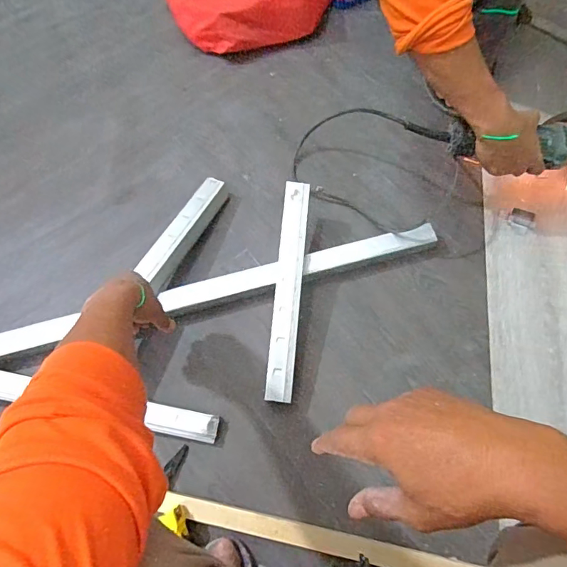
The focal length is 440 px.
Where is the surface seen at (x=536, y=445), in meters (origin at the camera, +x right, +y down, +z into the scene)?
(0.155, 0.099, 0.269)

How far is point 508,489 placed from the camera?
0.264 m

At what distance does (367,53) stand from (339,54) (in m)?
0.063

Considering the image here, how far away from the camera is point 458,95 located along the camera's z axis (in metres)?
0.596

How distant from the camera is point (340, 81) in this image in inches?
36.79

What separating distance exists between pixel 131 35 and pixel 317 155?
54.3cm

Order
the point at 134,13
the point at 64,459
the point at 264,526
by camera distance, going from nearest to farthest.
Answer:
1. the point at 64,459
2. the point at 264,526
3. the point at 134,13

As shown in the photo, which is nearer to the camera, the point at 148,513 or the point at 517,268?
the point at 148,513

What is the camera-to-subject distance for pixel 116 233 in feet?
2.819

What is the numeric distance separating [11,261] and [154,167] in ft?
1.023

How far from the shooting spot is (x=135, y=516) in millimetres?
294

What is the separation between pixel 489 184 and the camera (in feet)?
2.655

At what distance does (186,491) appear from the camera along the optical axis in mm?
671

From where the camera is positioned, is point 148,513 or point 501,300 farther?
point 501,300

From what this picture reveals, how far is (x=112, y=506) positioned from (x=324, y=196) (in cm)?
65.1

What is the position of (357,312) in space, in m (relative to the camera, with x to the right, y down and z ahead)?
(0.127, 0.048, 0.747)

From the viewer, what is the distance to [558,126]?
676 mm

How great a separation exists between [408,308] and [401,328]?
36 mm

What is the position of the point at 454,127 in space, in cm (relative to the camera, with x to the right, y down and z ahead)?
(26.4, -24.0, 65.8)

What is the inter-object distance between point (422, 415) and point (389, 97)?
0.785 metres

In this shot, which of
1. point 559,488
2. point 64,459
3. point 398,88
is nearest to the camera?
point 559,488

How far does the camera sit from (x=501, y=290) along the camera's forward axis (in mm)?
743

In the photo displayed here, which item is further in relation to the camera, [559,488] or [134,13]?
[134,13]
